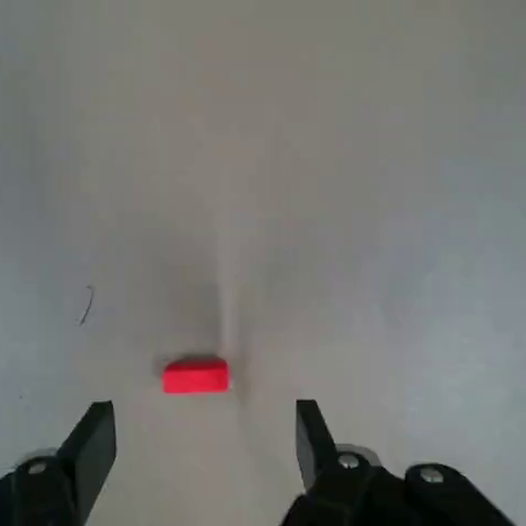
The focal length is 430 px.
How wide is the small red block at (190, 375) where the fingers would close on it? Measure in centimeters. 1.7 centimeters
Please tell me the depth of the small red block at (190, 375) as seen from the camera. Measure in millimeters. 202 millimeters
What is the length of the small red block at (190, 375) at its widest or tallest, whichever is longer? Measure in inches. 1.2 inches
